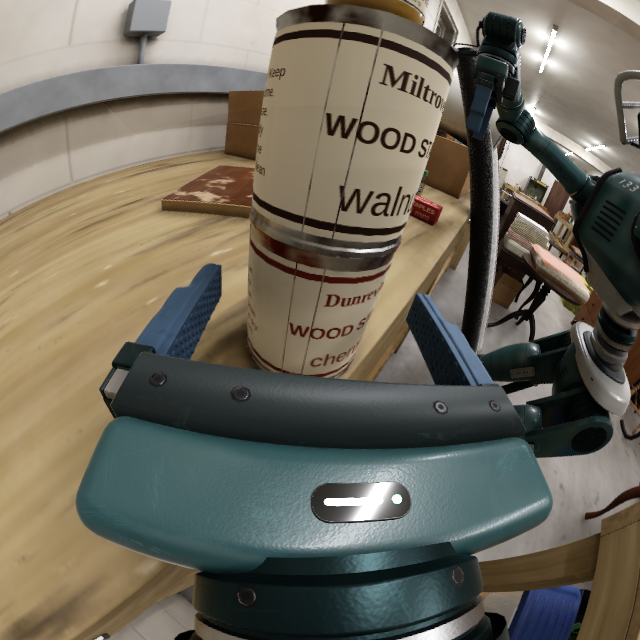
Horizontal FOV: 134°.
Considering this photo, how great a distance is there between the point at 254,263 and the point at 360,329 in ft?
0.250

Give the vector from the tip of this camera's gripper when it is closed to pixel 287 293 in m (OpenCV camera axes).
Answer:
(-0.016, 0.002, -0.016)

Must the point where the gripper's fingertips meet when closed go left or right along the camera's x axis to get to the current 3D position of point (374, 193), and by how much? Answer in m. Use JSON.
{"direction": "right", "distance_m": 0.022}

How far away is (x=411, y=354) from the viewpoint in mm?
1472

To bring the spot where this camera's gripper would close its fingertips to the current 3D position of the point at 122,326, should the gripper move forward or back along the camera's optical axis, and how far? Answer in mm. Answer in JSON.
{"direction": "forward", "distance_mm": 39}

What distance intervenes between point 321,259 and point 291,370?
3.32 inches

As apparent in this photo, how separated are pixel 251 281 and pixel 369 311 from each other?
72mm

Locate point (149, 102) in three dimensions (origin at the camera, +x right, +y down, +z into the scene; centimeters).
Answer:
(-53.4, -68.1, 54.1)

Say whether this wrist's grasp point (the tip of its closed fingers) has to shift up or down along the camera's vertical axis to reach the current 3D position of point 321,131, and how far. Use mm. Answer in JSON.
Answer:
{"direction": "up", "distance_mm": 54}

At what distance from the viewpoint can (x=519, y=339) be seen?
180.9 centimetres

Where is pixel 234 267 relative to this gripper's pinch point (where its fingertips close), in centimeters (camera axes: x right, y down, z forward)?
(-9.1, -4.1, 12.7)

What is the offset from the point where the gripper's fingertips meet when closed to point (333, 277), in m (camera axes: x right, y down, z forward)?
(0.006, -0.005, -0.026)

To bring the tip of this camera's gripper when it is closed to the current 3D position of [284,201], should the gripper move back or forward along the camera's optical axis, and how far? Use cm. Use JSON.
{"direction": "back", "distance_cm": 4.5}

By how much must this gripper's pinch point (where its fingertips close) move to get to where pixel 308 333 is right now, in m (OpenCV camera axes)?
(-0.006, 0.023, 0.000)

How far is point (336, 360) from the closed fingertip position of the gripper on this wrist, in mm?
50

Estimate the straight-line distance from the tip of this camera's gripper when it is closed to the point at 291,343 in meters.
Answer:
0.034

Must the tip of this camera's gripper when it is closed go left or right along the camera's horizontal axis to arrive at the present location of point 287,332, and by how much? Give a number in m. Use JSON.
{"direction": "left", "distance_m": 0.018}

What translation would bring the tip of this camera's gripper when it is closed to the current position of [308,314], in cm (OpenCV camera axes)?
(-0.6, 1.2, -0.9)

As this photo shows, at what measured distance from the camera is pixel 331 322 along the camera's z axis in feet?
0.485

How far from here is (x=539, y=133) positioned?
1.264ft
